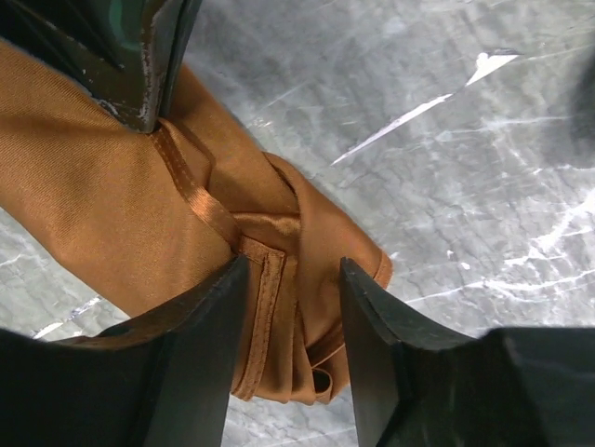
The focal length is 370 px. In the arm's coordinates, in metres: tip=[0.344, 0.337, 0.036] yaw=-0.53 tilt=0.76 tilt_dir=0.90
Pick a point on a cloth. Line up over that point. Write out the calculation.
Cloth: at (141, 213)
Spot straight below the gripper: (290, 264)
Gap right in the picture ≈ -0.057 m
Gap up in the picture ≈ 0.022 m
Picture right, in the arm's axes = (cos(yaw), sin(yaw)) = (cos(-0.53), sin(-0.53)) = (0.863, -0.506)
Picture up, in the arm's axes = (-sin(yaw), cos(yaw)) = (0.506, 0.863)
Move = gap right × picture right + gap up × picture up = -0.057 × (0.863, -0.506) + 0.022 × (0.506, 0.863) = (-0.038, 0.048) m
Target = tip + move = (0.344, 0.337) + (-0.038, 0.048) = (0.306, 0.385) m
Length of the move = √((-0.038)² + 0.048²) = 0.061 m
Already lined up (within 0.02 m)? 0.061 ≥ 0.02, so no
